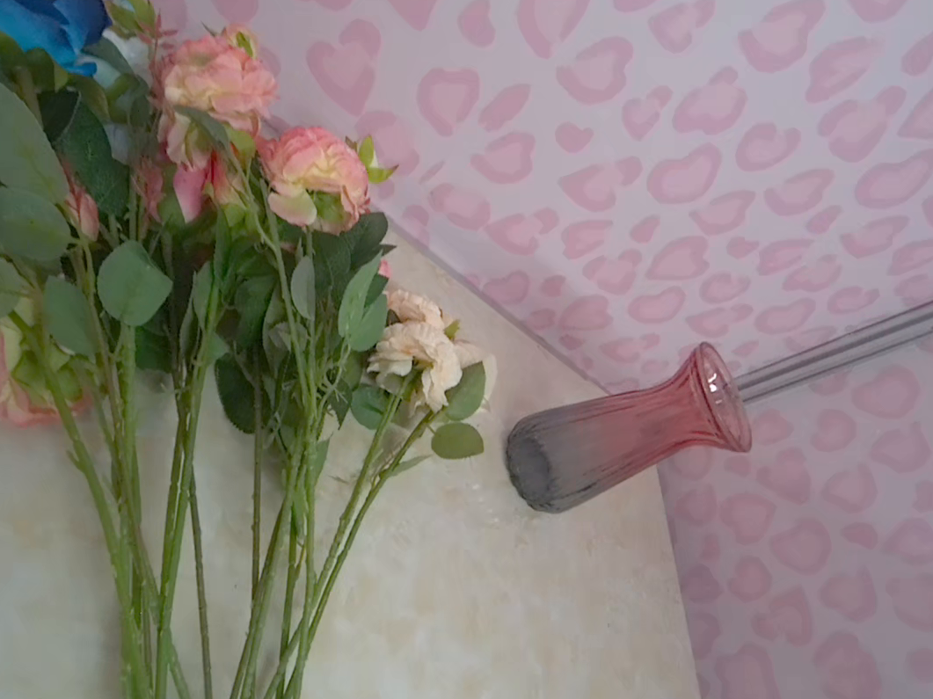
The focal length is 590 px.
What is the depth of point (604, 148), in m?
0.597
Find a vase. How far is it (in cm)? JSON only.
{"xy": [579, 447], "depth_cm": 58.7}
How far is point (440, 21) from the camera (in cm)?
50.1
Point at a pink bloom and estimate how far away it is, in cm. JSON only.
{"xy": [309, 157], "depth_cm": 37.5}
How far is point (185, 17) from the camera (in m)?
0.497
